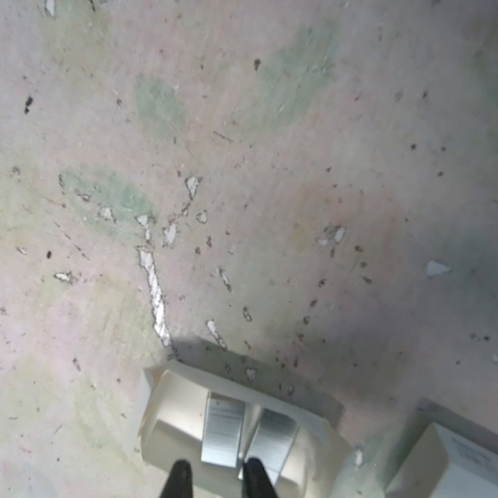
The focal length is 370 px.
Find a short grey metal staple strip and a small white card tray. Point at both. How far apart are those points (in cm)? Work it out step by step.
Short grey metal staple strip: pixel (222, 430), depth ≈ 12.3 cm
Small white card tray: pixel (171, 428), depth ≈ 13.3 cm
Offset across the image ≈ 1.8 cm
Depth offset = 13.3 − 12.3 = 1.0 cm
Distance = √(offset across the image² + depth offset²) = √(1.8² + 1.0²) = 2.1 cm
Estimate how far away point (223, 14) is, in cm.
10.8
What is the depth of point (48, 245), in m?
0.130
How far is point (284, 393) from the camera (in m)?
0.125
